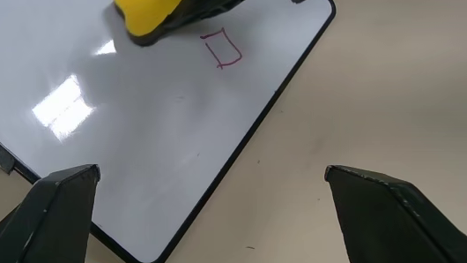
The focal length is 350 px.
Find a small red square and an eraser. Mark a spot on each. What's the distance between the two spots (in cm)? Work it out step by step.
Small red square: at (221, 48), depth ≈ 23.7 cm
Eraser: at (165, 0), depth ≈ 19.4 cm
Offset across the image ≈ 3.9 cm
Depth offset = 23.7 − 19.4 = 4.3 cm
Distance = √(offset across the image² + depth offset²) = √(3.9² + 4.3²) = 5.8 cm
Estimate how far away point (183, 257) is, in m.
0.21
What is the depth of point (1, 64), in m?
0.17
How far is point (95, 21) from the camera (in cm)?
20.4
